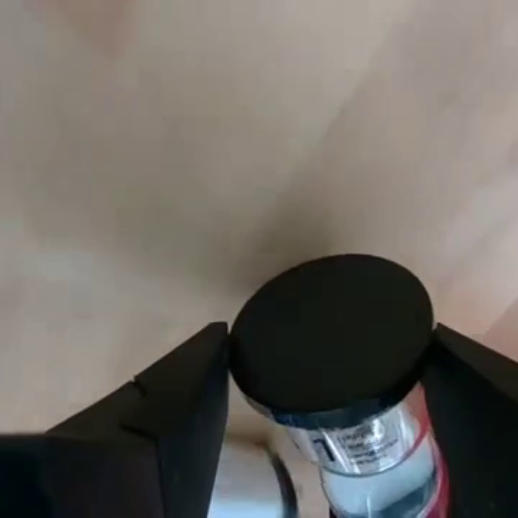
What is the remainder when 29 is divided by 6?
The remainder is 5.
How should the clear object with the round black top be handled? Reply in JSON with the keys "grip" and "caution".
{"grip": "hold it gently by the sides of the black top", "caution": "avoid squeezing hard or dropping it, as the clear part may break"}
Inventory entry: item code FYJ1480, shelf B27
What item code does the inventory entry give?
FYJ1480
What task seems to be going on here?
A gripper seems to be picking up or moving a clear object with a round black top.
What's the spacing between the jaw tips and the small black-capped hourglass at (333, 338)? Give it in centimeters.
It measures 1.0 cm.
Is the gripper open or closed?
Closed around an object
